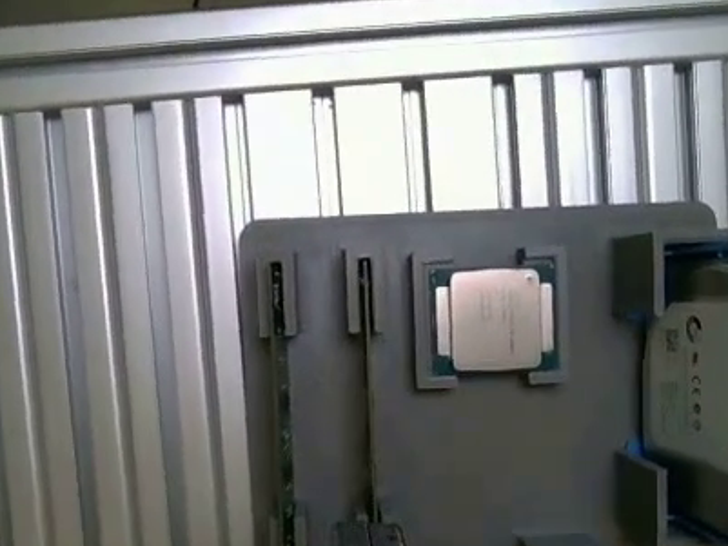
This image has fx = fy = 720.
From this vantage point, how far off is the surface at column 364, row 153?
A) 51 cm
B) 32 cm
B

Is the surface at column 456, row 57 more in the foreground than the surface at column 699, row 510?
A) Yes
B) No
B

Find out if the surface at column 196, row 341 is farther than 60 cm from the camera
A) No
B) Yes
A

Let me know the depth of the surface at column 227, row 118.
A) 136 cm
B) 32 cm
C) 52 cm
D) 84 cm
B

How far does the surface at column 478, row 418 lie from the point of view of this shot?
A) 61 cm
B) 31 cm
B

How far from the surface at column 100, row 410 is the surface at column 364, row 153?
A) 74 cm
B) 16 cm
C) 35 cm
D) 8 cm
B

The surface at column 100, row 410 — depth?
A) 31 cm
B) 60 cm
C) 8 cm
D) 16 cm
A

What's the straight distance from the surface at column 196, row 341 over to the surface at column 456, row 57?
A) 17 cm
B) 9 cm
A

